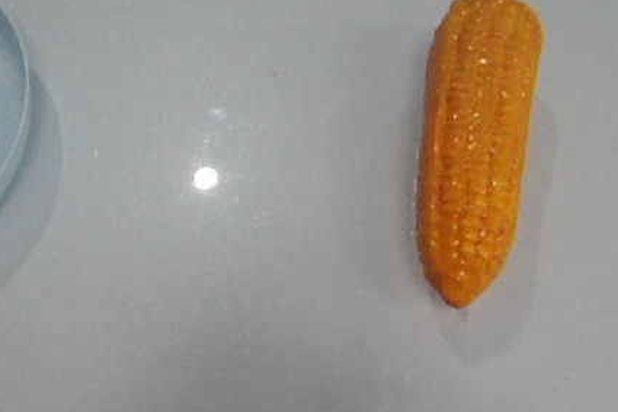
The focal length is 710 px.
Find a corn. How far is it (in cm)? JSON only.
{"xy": [486, 51], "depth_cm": 29.0}
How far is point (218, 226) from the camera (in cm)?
31.9
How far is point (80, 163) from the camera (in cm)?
33.7
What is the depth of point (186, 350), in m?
0.30
